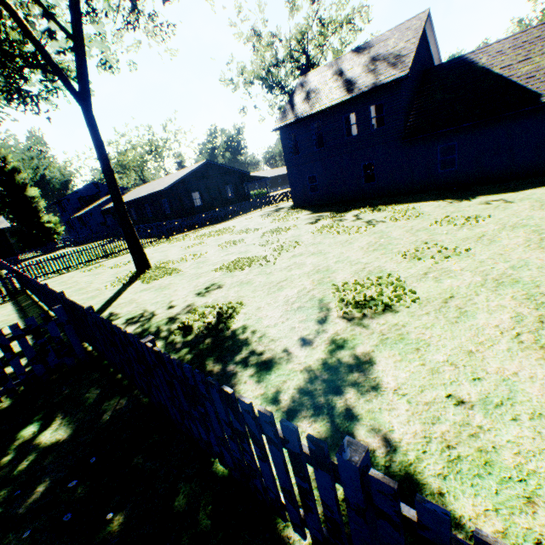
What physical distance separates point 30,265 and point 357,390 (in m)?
21.7

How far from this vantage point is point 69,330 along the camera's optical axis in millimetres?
5395

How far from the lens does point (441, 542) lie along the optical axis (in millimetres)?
1105

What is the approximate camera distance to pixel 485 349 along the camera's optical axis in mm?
3574

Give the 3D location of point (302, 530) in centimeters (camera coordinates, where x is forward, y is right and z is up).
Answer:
(202, 22, -191)

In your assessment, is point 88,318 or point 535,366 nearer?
point 535,366

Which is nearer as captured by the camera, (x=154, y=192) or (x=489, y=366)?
(x=489, y=366)

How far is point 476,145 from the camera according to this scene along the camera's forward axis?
15680mm

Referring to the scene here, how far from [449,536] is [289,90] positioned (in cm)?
4637

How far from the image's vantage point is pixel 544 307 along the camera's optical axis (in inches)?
162

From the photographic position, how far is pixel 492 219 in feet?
29.0

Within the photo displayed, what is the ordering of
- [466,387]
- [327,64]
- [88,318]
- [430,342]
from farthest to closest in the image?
[327,64], [88,318], [430,342], [466,387]

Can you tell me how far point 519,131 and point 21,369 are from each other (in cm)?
2193

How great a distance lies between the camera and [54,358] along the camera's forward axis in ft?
17.2

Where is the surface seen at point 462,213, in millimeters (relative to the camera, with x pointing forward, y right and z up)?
(10383, 7252, 2255)

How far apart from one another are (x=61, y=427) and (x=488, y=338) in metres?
6.17

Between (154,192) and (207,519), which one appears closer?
(207,519)

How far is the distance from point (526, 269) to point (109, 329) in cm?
753

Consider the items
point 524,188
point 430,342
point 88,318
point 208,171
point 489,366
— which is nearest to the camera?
point 489,366

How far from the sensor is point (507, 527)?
193 cm

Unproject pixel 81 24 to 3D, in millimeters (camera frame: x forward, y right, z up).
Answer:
(9906, -6950, 9024)

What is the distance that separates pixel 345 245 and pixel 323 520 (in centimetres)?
835

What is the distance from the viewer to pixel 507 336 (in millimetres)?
3711
